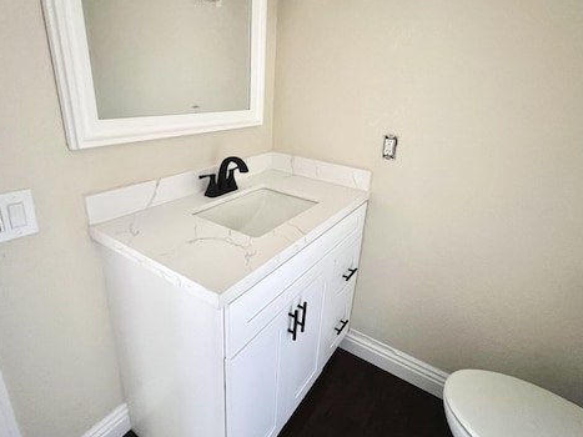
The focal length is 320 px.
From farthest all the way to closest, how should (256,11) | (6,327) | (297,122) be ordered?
(297,122)
(256,11)
(6,327)

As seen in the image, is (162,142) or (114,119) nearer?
(114,119)

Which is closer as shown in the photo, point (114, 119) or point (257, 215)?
point (114, 119)

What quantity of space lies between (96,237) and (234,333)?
548 millimetres

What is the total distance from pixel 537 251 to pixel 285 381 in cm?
102

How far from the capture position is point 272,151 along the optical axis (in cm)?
171

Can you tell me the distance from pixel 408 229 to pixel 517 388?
2.16ft

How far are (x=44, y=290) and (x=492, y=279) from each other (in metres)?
1.55

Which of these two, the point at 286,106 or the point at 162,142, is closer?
the point at 162,142

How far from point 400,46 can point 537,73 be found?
0.47 metres

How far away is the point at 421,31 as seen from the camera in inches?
45.1

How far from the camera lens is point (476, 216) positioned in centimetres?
124

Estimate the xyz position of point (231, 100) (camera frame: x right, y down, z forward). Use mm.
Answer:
(-263, -524, 1371)

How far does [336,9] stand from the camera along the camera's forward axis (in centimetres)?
129

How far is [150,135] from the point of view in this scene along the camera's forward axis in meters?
1.07

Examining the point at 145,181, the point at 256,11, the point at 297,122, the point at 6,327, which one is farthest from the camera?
the point at 297,122

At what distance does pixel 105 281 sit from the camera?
1.10 meters

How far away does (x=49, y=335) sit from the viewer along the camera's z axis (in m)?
1.00

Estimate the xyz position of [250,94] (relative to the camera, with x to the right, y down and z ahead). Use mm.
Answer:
(-191, -581, 1443)

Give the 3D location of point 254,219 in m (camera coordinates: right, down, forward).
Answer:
(-0.17, 0.00, 1.45)

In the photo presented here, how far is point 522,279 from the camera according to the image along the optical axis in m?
1.22

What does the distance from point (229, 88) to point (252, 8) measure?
356 mm

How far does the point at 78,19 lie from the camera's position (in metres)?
0.81
